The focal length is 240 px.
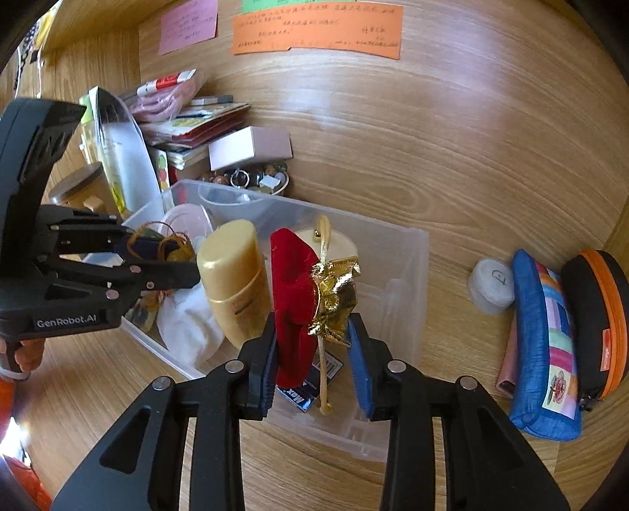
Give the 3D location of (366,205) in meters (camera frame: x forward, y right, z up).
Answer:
(0.280, 0.067, 0.067)

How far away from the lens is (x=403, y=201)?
0.839 feet

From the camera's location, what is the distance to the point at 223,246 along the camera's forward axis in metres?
0.112

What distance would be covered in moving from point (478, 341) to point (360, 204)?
8.07 inches

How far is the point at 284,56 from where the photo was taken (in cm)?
20.0

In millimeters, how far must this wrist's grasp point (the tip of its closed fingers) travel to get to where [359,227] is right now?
98

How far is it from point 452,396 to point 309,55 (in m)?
0.299

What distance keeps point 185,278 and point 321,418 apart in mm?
133

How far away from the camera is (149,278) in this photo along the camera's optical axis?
11.9 cm

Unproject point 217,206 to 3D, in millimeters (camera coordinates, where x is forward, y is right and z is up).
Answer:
(239, -98, 58)

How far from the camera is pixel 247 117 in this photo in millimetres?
273

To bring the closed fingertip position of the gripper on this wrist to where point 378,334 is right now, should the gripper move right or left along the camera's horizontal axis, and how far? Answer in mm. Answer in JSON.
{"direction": "right", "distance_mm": 57}

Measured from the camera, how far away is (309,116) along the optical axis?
24.2 centimetres

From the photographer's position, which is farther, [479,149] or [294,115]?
[294,115]

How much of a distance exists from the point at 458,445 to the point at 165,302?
7.02 inches

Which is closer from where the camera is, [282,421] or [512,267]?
[282,421]

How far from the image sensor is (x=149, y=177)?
0.240 meters

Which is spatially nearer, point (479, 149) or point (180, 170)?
point (479, 149)

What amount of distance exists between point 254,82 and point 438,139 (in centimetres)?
22.4

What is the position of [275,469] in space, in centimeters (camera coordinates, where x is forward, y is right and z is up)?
(11.8, -2.3, -13.9)

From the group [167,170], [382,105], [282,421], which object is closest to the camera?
[282,421]

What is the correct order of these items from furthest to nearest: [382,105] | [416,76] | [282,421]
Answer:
[382,105] → [416,76] → [282,421]

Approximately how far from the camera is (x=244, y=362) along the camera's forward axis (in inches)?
3.16

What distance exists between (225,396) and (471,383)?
0.080 meters

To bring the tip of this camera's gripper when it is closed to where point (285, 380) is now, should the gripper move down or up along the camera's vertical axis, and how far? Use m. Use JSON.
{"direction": "down", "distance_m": 0.023}

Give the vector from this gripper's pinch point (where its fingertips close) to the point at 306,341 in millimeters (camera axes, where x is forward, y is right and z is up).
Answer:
(-19, -3, -1)

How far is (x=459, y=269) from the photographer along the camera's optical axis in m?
0.260
